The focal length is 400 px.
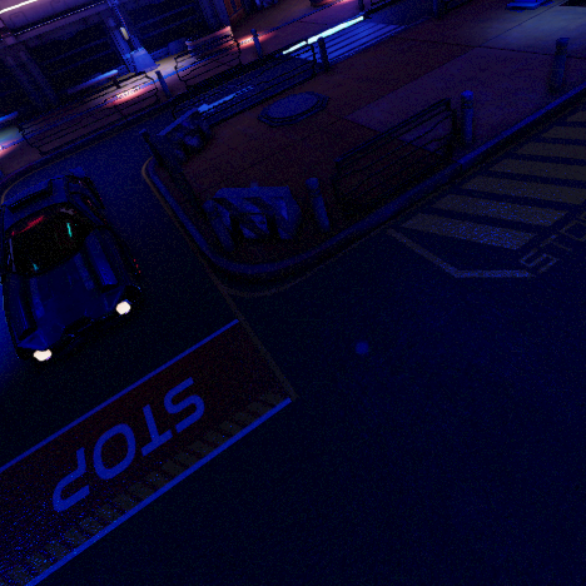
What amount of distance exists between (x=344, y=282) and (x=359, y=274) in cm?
28

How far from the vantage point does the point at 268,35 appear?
1863 centimetres

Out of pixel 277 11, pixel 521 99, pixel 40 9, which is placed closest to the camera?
pixel 521 99

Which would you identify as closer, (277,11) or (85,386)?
(85,386)

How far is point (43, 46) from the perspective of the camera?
1868 centimetres

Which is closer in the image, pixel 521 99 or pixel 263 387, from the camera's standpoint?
pixel 263 387

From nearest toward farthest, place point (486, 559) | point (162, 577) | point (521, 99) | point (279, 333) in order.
1. point (486, 559)
2. point (162, 577)
3. point (279, 333)
4. point (521, 99)

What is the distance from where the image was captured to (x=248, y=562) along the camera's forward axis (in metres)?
4.35

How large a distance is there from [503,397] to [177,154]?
31.6 feet

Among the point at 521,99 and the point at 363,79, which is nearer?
the point at 521,99

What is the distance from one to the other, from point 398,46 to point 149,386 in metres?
13.1

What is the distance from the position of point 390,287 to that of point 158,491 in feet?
13.6

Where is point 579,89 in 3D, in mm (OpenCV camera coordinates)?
(6197, -4422, 8155)

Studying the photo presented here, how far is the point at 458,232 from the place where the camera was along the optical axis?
21.6 ft

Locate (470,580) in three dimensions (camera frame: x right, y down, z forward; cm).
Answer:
(157, 250, 377)

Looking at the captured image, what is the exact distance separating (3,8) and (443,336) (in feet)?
73.1

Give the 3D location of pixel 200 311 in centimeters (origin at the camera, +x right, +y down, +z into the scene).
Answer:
(-158, 27, 701)

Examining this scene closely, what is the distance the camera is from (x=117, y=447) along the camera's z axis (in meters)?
5.67

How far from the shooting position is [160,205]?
32.8 feet

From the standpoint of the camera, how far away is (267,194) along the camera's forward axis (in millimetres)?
6952

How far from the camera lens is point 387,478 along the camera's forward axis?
4.48m

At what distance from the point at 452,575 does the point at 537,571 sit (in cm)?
71

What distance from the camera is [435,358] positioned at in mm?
5227
